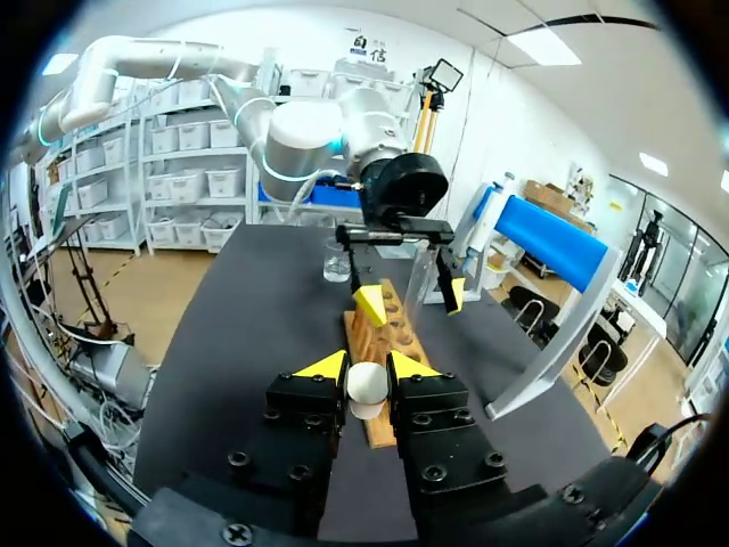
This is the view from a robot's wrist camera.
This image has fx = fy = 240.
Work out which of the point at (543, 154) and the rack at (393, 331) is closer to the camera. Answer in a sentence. Between the rack at (393, 331) and the point at (543, 154), the nearer to the camera turns out to be the rack at (393, 331).
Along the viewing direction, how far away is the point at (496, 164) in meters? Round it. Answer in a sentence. In camera coordinates, the point at (496, 164) has a depth of 2.5 metres.
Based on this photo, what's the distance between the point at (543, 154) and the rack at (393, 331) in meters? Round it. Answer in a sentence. Measured point to point, the point at (543, 154) and the rack at (393, 331) are 3.8 metres apart.
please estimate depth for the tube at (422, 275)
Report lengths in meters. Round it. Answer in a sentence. In this image, the depth of the tube at (422, 275) is roughly 0.3 metres.
